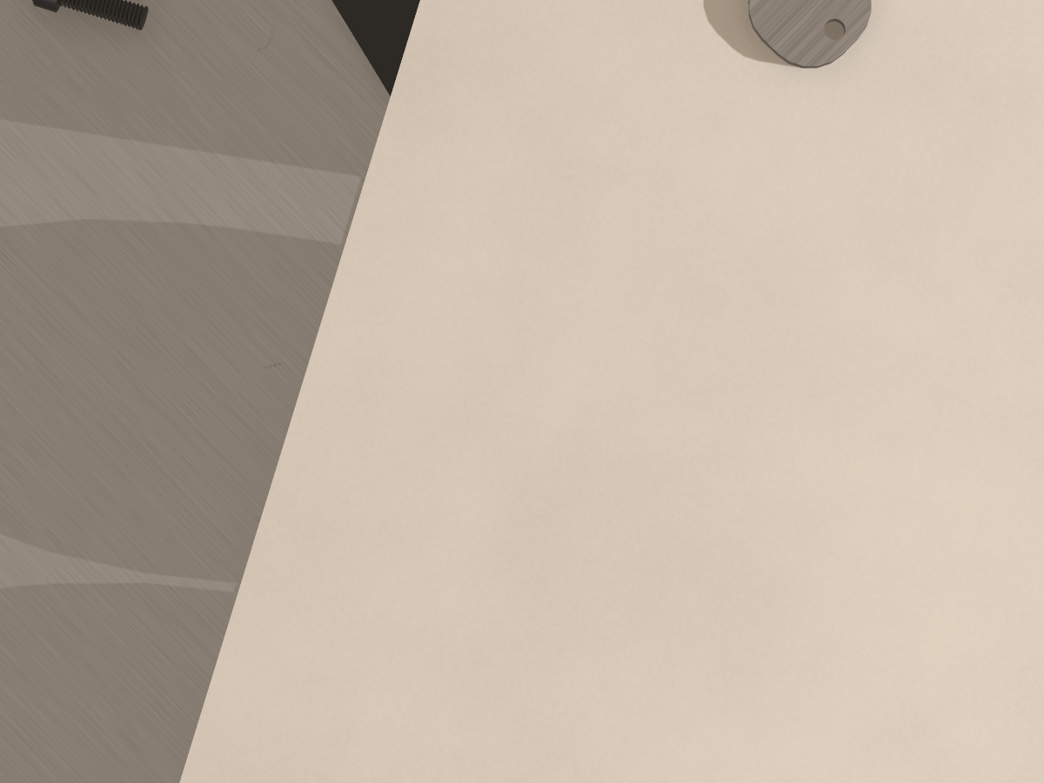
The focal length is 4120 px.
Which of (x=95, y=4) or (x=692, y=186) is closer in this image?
(x=692, y=186)

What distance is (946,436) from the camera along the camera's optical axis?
772 millimetres

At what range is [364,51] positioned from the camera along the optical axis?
0.94m

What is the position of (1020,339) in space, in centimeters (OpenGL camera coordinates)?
(9.3, 1.0, -77.3)

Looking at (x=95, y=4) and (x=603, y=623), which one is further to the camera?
(x=95, y=4)

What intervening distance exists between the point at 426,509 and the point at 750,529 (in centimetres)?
6.1

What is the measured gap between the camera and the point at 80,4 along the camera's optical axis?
0.94 metres

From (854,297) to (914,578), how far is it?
0.177 feet

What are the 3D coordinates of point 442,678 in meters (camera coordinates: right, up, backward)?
(-0.015, -0.054, -0.769)

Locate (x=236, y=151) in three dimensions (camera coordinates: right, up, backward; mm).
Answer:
(-66, 55, -945)

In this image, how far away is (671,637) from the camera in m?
0.77

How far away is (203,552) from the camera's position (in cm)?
94.0

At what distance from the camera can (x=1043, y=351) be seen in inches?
30.43

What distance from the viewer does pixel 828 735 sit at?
0.77 m

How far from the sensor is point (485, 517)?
2.529 ft

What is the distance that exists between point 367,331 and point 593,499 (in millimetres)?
53

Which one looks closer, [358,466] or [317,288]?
[358,466]

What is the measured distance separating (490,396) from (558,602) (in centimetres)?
4.1

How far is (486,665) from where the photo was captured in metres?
0.77

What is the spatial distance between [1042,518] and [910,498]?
0.03 metres

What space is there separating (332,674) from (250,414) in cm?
18.1
